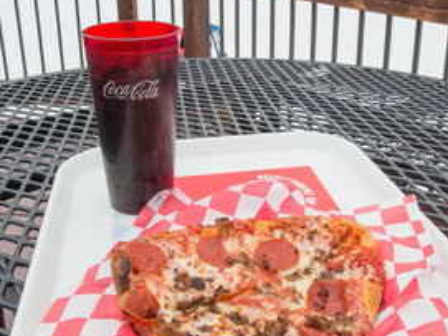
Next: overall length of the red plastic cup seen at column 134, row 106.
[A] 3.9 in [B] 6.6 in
[B] 6.6 in
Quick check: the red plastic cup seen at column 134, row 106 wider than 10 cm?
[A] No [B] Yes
[A] No
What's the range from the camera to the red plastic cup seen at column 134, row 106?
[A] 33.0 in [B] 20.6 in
[B] 20.6 in
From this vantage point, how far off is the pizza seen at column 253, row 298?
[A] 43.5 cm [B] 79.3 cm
[A] 43.5 cm
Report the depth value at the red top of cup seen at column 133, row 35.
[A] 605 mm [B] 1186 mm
[A] 605 mm
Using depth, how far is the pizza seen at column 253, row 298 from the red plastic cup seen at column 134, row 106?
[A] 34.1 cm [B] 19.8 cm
[B] 19.8 cm
